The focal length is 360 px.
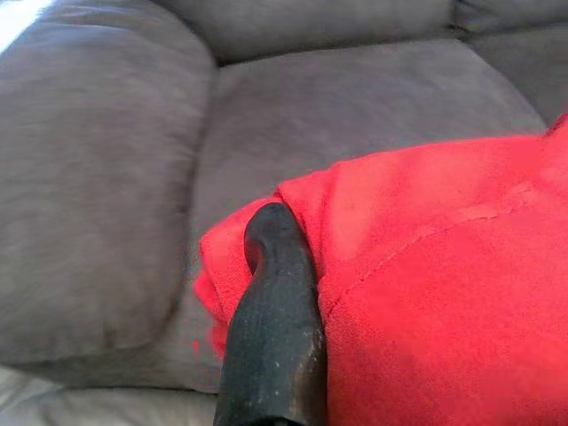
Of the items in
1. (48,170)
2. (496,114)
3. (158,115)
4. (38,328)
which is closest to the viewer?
(38,328)

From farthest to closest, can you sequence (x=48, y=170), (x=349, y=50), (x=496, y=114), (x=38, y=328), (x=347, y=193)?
1. (x=349, y=50)
2. (x=496, y=114)
3. (x=48, y=170)
4. (x=38, y=328)
5. (x=347, y=193)

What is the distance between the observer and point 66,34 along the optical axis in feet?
1.42

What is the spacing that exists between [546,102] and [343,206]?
0.56 metres

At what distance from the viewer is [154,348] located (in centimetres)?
34.7

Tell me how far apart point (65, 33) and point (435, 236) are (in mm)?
521

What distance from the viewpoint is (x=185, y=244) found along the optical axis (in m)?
0.38

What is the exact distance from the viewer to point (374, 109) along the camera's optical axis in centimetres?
47.3

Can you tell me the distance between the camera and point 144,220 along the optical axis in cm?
32.8

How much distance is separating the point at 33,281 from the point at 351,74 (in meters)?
0.47

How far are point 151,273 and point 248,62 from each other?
432mm

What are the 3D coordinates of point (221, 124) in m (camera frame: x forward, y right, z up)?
(0.496, -0.091, 0.120)

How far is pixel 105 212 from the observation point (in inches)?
11.90

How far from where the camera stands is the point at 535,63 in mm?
566

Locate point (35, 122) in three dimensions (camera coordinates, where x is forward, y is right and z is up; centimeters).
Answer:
(31.8, -22.5, 8.0)

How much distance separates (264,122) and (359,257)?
1.425ft

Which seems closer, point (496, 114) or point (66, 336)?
point (66, 336)

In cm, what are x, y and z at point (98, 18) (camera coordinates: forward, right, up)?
(48.1, -25.4, 26.0)

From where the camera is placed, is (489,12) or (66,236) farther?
(489,12)

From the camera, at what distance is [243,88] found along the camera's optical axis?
55.4 cm

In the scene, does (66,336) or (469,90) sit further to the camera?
(469,90)

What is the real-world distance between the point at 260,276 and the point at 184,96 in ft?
1.53

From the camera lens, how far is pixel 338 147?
431mm
